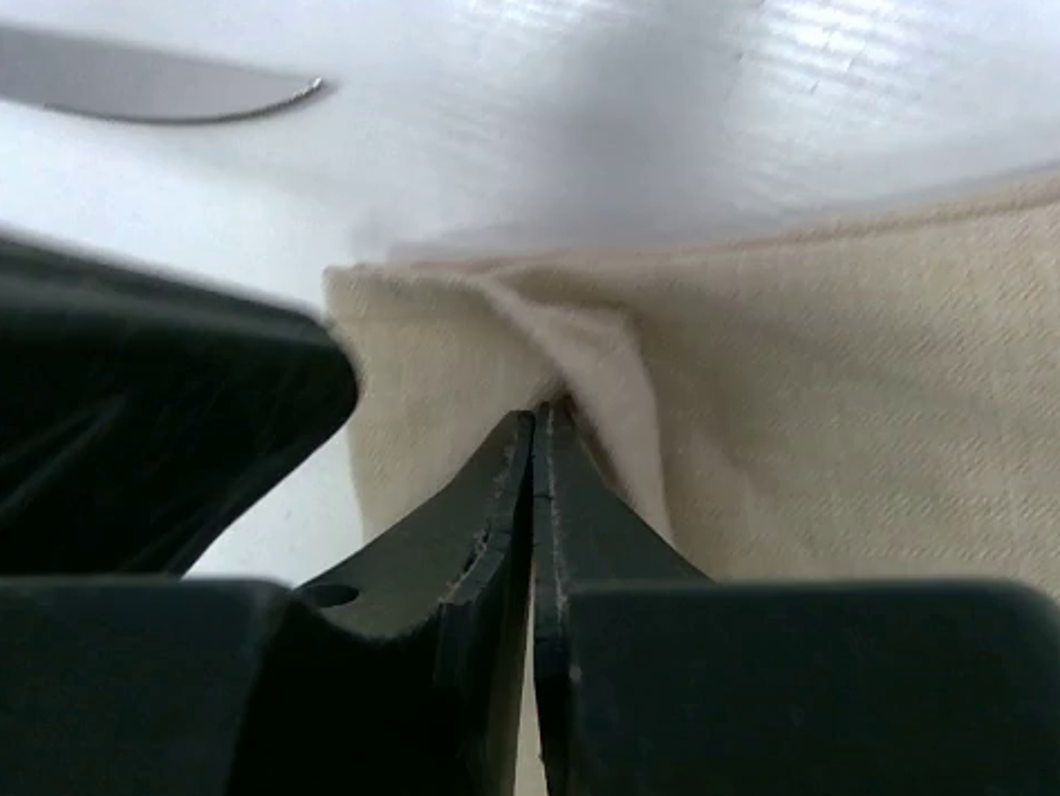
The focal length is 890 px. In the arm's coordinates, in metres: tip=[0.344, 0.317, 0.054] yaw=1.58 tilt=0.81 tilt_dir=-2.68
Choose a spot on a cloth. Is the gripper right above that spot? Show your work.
Cloth: pixel (1018, 382)
Where the gripper would land: (594, 395)
Gap right in the picture ≈ 0.073 m
Gap up in the picture ≈ 0.010 m
Picture right, in the arm's axes = (cos(yaw), sin(yaw)) = (cos(1.58), sin(1.58)) = (-0.009, 1.000)
Picture up, in the arm's axes = (-sin(yaw), cos(yaw)) = (-1.000, -0.009)
Move = gap right × picture right + gap up × picture up = 0.073 × (-0.009, 1.000) + 0.010 × (-1.000, -0.009) = (-0.011, 0.073) m
New position = tip + move = (0.344, 0.317) + (-0.011, 0.073) = (0.333, 0.390) m
Length of the move = √((-0.011)² + 0.073²) = 0.074 m
Lined up (within 0.02 m)? 0.074 ≥ 0.02, so no
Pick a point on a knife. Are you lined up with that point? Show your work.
Knife: pixel (77, 75)
Where the gripper would land: (594, 395)
Gap right in the picture ≈ -0.132 m
Gap up in the picture ≈ 0.067 m
Picture right, in the arm's axes = (cos(yaw), sin(yaw)) = (cos(1.58), sin(1.58)) = (-0.009, 1.000)
Picture up, in the arm's axes = (-sin(yaw), cos(yaw)) = (-1.000, -0.009)
Move = gap right × picture right + gap up × picture up = -0.132 × (-0.009, 1.000) + 0.067 × (-1.000, -0.009) = (-0.066, -0.133) m
New position = tip + move = (0.344, 0.317) + (-0.066, -0.133) = (0.278, 0.184) m
Length of the move = √((-0.066)² + (-0.133)²) = 0.148 m
Lined up (within 0.02 m)? 0.148 ≥ 0.02, so no
